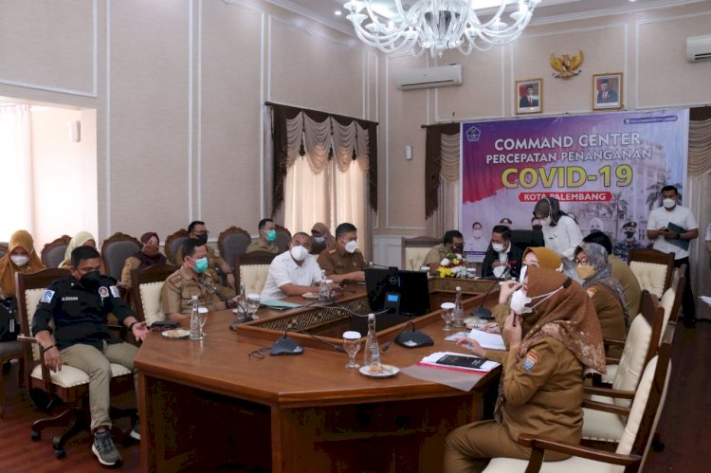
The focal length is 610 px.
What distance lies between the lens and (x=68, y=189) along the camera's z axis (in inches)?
244

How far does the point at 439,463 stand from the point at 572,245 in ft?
11.9

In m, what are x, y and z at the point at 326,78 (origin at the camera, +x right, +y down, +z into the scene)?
(-0.39, -2.12, 8.24)

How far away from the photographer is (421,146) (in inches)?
354

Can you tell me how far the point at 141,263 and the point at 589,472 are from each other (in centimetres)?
422

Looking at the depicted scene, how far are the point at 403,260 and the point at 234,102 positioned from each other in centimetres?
257

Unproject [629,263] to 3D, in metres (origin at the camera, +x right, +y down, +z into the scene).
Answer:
(2.28, 0.23, 5.11)

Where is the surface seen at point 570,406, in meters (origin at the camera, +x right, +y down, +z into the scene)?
(0.74, 0.59, 2.13)

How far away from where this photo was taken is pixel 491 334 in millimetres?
3082

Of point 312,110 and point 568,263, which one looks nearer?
point 568,263

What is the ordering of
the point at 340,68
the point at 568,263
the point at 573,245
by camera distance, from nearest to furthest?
the point at 568,263 < the point at 573,245 < the point at 340,68

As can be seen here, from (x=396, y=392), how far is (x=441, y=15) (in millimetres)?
3752

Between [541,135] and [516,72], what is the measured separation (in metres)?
0.95

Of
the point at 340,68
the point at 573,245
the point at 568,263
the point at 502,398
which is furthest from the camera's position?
the point at 340,68

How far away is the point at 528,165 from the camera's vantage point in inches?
318

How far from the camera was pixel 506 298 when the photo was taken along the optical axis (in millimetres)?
2967

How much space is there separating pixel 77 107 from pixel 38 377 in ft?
9.25

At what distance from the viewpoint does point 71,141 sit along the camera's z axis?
6.18m

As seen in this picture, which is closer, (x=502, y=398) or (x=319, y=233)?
(x=502, y=398)

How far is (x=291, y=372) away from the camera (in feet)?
7.80

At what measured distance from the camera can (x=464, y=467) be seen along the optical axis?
2.30 metres

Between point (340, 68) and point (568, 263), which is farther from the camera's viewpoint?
point (340, 68)

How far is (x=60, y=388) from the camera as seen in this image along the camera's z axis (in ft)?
10.8
